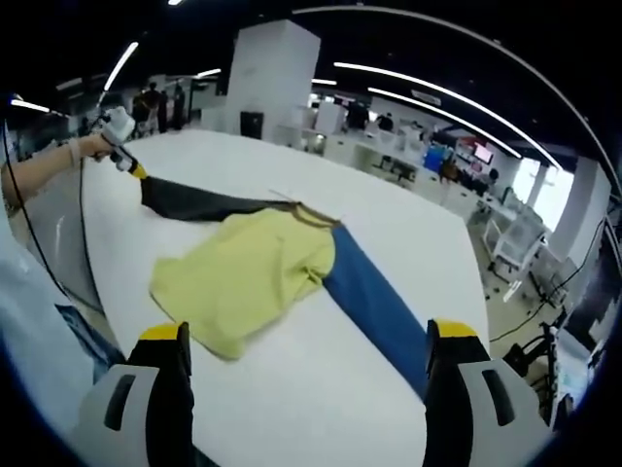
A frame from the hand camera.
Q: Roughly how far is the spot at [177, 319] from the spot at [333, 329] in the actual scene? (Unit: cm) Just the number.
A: 23.8
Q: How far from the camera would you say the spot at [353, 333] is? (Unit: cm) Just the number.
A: 28.8
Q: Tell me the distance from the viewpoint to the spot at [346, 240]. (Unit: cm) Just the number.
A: 48.1
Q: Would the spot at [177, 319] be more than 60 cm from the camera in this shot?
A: no
